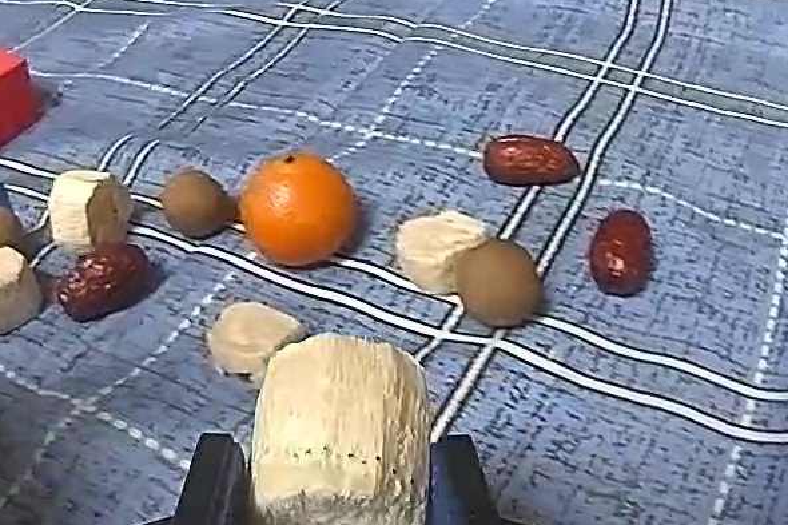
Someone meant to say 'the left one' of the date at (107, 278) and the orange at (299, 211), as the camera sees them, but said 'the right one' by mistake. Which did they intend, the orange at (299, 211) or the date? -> the date
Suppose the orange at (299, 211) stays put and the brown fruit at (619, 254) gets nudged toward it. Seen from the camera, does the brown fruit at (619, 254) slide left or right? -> left
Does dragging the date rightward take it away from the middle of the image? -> no
